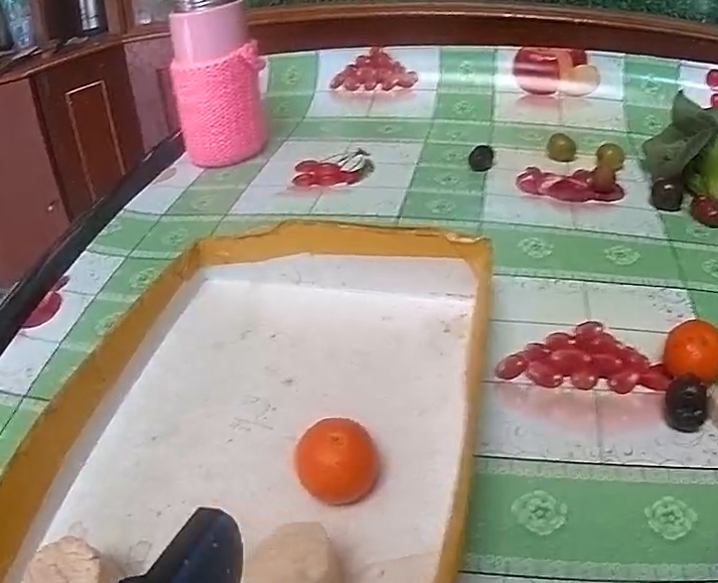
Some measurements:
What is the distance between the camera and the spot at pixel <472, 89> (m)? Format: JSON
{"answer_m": 0.597}
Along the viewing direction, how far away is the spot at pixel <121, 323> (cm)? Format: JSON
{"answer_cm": 30.4}
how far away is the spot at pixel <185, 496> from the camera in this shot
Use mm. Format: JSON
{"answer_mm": 253}
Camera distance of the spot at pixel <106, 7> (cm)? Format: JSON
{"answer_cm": 129.7}
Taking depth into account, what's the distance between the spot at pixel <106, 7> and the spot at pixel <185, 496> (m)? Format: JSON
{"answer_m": 1.420}
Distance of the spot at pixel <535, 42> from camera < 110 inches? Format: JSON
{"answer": true}
